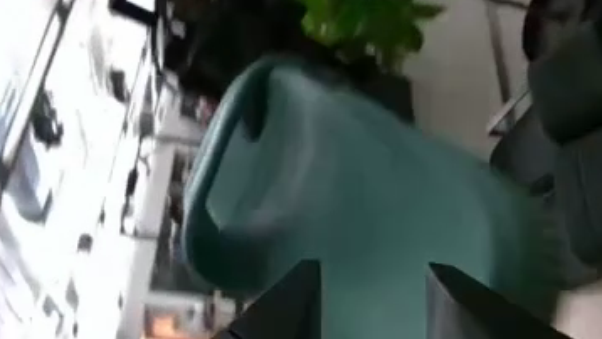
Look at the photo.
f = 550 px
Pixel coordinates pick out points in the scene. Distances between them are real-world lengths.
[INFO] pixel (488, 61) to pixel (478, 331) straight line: 298.8 centimeters
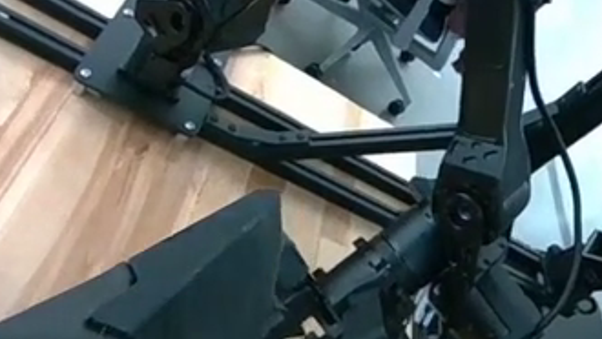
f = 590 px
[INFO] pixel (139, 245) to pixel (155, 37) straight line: 19.6 centimeters
